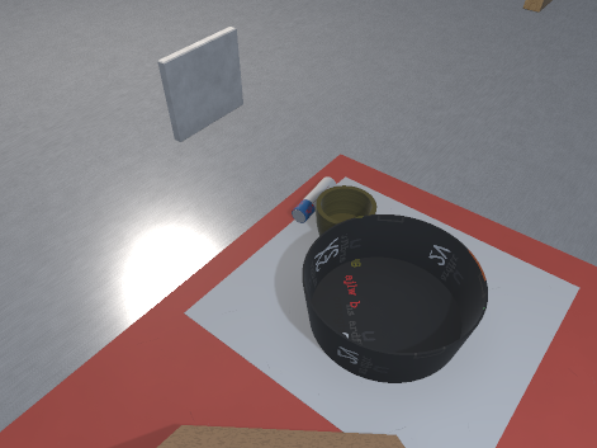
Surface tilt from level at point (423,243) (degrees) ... 83 deg
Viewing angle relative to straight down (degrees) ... 47 deg
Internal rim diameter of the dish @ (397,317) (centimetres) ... 14.6 centimeters
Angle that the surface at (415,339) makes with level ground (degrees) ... 0 deg
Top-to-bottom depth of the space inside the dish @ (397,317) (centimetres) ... 4.9 centimeters
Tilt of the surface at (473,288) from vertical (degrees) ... 7 deg
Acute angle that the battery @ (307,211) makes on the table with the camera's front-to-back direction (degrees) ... 33 deg
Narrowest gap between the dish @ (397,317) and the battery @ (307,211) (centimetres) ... 6.6 centimeters
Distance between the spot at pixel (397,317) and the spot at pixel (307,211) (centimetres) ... 15.1 centimeters
